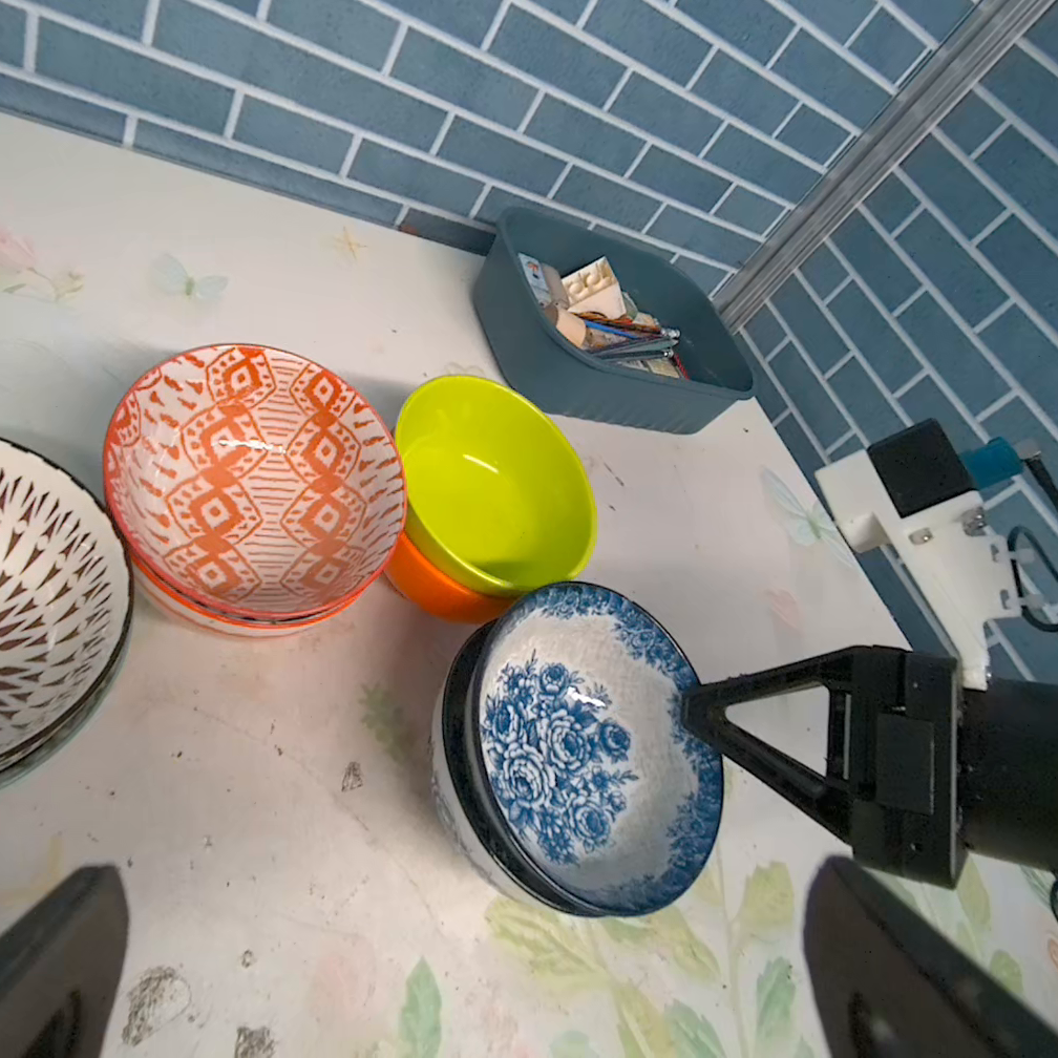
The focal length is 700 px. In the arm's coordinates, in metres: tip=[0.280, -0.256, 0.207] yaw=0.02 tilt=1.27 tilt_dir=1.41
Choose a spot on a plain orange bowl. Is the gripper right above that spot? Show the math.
Plain orange bowl: at (435, 591)
Going straight down, the gripper lands at: (143, 1043)
Error right in the picture: about 0.077 m
Error up in the picture: about 0.159 m
Picture right, in the arm's axes = (cos(yaw), sin(yaw)) = (cos(0.02), sin(0.02)) = (1.000, 0.020)
Picture up, in the arm's axes = (-sin(yaw), cos(yaw)) = (-0.020, 1.000)
Move = error right * picture right + error up * picture up = 0.077 * (1.000, 0.020) + 0.159 * (-0.020, 1.000) = (0.074, 0.161) m
Target = tip + move = (0.280, -0.256) + (0.074, 0.161) = (0.354, -0.095) m
Distance to move = sqrt(0.074^2 + 0.161^2) = 0.177 m
Lined up (within 0.02 m)? 0.177 >= 0.02, so no
